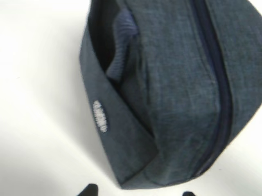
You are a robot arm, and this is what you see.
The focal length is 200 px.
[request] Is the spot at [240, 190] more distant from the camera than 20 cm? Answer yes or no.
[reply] yes
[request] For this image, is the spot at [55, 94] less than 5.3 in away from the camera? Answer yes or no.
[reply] no
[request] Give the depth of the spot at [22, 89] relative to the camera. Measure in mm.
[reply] about 273 mm
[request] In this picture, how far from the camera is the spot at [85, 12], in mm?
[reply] about 329 mm
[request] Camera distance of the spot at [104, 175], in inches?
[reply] about 10.1 in
